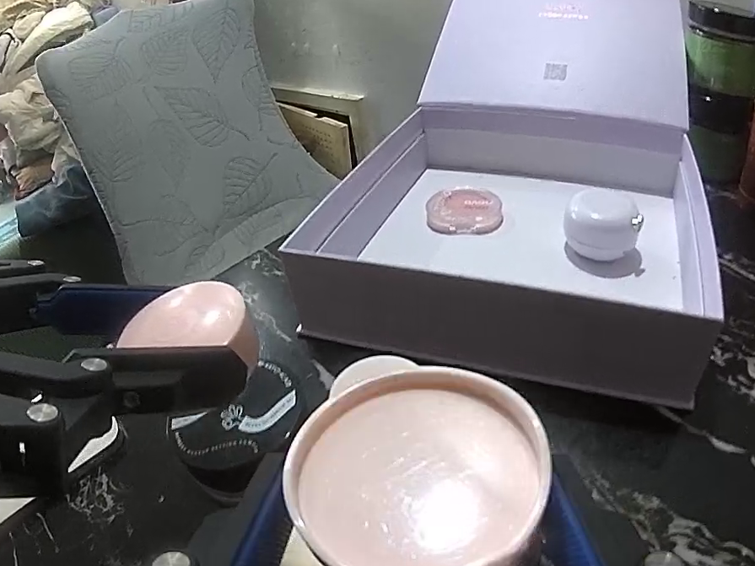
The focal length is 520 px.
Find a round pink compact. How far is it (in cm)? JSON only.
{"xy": [454, 209], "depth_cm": 37.1}
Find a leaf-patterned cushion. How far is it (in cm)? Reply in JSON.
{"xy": [164, 99], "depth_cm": 77.1}
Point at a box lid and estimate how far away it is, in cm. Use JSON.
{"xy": [567, 8], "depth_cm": 40.6}
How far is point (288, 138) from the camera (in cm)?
95.9
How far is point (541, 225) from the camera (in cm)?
36.3
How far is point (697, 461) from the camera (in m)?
0.215
